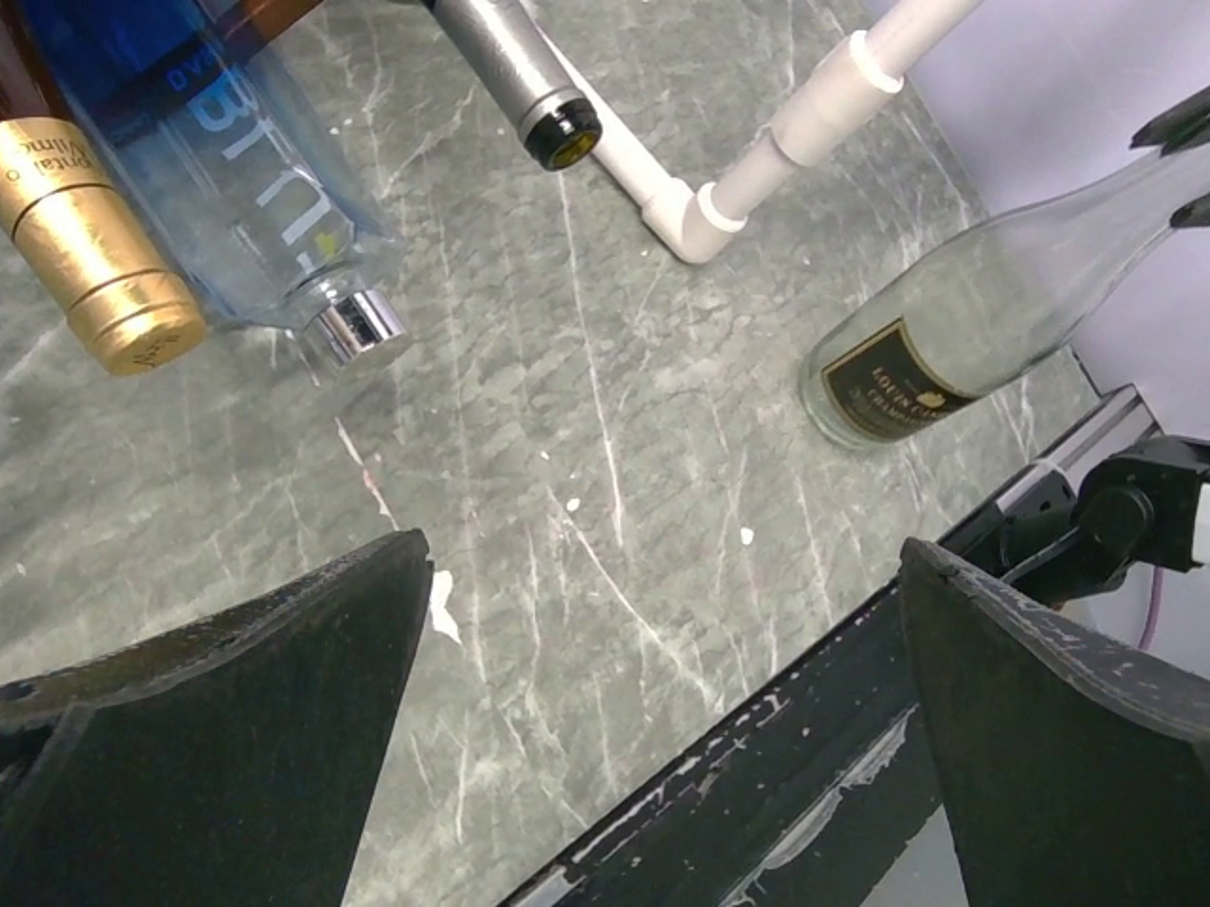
[request] If the image is cropped to the columns between its right edge and the gold cap at (33, 171)'s center, is the silver cap at (354, 329)'s center inside the crop?
[A] yes
[B] no
[reply] [A] yes
[request] After turning this image a quarter turn counterclockwise, is the gold cap at (33, 171) below or above the silver cap at (354, 329)?
[A] above
[B] below
[reply] [B] below
[request] With view-space z negative in front of the camera, would the blue bottle at (254, 206) or the gold cap at (33, 171) have a z of smaller magnitude? Choose the blue bottle at (254, 206) or the gold cap at (33, 171).
[A] the blue bottle
[B] the gold cap
[reply] [B] the gold cap
[request] To push the blue bottle at (254, 206) off the farther of the photo's left and right edges, which side of it do I poke, left or right?
[A] right
[B] left
[reply] [B] left
